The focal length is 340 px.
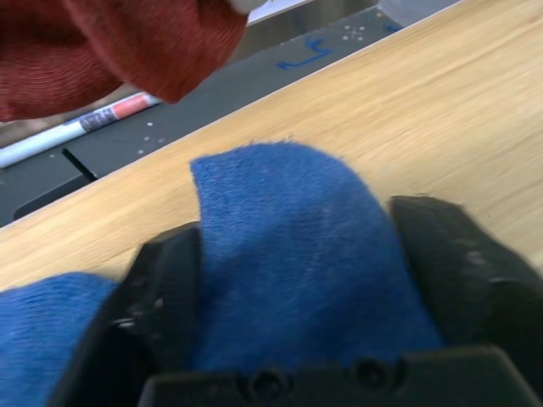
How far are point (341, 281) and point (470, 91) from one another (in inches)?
4.18

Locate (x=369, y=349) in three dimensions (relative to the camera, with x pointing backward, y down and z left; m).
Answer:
(-0.082, 0.036, -0.022)

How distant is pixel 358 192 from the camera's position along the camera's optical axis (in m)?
0.102

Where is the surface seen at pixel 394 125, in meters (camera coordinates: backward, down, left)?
(-0.137, -0.031, -0.047)

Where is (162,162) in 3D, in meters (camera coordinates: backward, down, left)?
(-0.138, -0.016, 0.048)

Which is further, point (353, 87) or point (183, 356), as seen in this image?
point (353, 87)

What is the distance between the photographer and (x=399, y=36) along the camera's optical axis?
0.519ft

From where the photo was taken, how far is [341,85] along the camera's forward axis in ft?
0.486

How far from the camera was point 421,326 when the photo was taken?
0.084 m

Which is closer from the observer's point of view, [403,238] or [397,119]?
[403,238]

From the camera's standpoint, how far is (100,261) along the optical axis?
0.119 meters

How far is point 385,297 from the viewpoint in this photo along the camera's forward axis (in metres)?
0.087

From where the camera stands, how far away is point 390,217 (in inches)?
3.89

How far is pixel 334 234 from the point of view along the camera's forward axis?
9.5cm

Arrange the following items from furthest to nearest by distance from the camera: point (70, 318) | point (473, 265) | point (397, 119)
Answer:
point (397, 119) → point (70, 318) → point (473, 265)

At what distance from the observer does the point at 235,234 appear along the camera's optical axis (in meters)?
0.096

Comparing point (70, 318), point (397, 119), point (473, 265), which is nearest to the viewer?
point (473, 265)

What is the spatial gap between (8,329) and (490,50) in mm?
209

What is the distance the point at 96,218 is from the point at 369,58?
13.6 cm

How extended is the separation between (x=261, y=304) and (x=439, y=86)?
4.66 inches

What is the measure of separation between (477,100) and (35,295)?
173 millimetres

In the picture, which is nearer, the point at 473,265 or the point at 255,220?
the point at 473,265

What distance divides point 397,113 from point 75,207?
0.136m
